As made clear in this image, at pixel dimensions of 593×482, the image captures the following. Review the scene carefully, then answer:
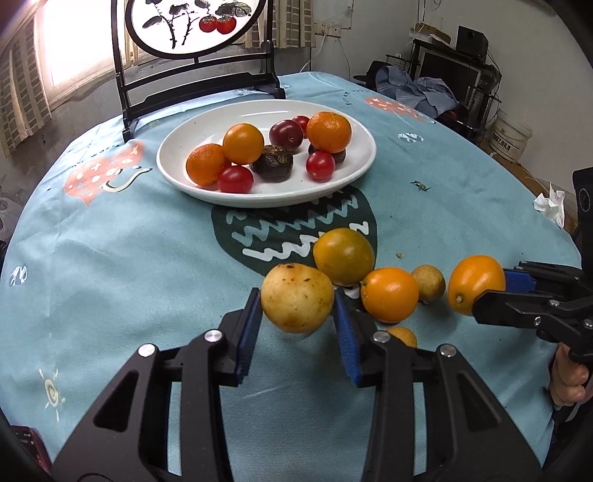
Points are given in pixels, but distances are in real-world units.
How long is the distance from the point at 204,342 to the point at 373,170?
0.806 ft

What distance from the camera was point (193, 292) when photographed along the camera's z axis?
0.476ft

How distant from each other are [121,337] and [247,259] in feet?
0.380

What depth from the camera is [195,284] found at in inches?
5.89

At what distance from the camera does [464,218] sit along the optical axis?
0.203 meters

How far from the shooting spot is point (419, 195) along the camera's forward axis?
225 mm

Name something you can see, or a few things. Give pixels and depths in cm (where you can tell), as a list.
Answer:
- green-orange fruit [343, 255]: 13.7 cm
- painted screen stand [196, 85]: 38.7 cm
- pale yellow fruit [297, 297]: 10.4 cm
- white plate [178, 167]: 22.6 cm
- crumpled tissue [550, 206]
- small yellow fruit [427, 283]: 13.4 cm

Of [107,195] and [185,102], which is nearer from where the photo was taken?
[107,195]

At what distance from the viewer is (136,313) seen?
127mm

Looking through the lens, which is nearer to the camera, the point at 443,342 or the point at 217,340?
the point at 217,340

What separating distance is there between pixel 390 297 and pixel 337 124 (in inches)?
6.44

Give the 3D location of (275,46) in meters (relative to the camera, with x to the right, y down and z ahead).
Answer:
(-0.088, -0.789, 0.707)

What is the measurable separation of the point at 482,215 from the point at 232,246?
0.281 metres

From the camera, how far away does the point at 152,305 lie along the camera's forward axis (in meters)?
0.133

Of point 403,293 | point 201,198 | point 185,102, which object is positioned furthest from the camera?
point 185,102

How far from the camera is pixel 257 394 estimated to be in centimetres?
10.5

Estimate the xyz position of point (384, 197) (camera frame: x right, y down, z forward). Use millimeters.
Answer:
(90, -38, 220)

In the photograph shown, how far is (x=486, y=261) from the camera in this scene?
9.5 centimetres
